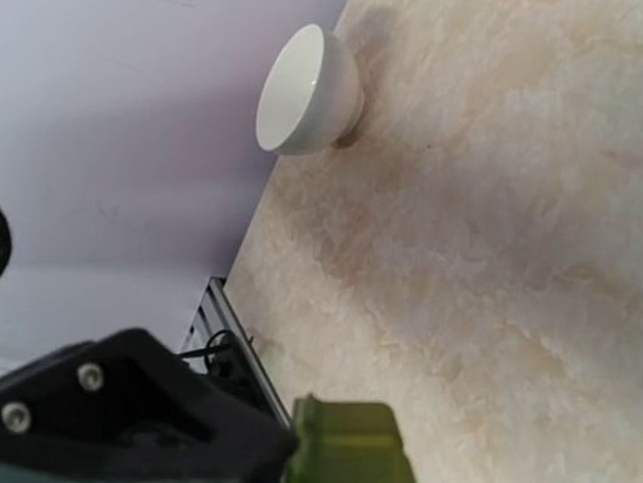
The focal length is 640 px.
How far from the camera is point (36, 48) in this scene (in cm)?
60.8

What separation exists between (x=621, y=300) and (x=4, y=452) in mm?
275

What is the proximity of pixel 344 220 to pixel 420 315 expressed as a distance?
0.146 meters

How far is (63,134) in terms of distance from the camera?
0.655 m

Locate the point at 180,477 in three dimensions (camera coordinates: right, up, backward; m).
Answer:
(-0.024, -0.039, -0.102)

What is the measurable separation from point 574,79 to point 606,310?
0.143 metres

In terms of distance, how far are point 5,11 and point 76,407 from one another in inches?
22.84

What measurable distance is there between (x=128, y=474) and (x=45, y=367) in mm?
51

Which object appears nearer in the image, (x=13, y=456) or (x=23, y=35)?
(x=13, y=456)

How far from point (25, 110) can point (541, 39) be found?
51.1cm

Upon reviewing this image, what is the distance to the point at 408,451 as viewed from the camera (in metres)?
0.394

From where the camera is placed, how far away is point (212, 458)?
10.6 cm

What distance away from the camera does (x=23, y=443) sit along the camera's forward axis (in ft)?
0.372

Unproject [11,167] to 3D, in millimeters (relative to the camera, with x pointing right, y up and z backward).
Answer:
(-333, 81, -649)

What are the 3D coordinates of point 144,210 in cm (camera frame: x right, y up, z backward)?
(-20.4, 3.6, -72.5)

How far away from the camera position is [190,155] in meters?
0.716

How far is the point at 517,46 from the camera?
1.336 ft

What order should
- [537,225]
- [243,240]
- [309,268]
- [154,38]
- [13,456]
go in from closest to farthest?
1. [13,456]
2. [537,225]
3. [309,268]
4. [154,38]
5. [243,240]

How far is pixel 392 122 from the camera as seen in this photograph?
1.699ft

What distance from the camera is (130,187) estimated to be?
70.7 centimetres

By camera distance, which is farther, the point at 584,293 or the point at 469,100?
the point at 469,100

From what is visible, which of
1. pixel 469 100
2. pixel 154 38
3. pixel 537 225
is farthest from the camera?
pixel 154 38

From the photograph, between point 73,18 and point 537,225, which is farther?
point 73,18
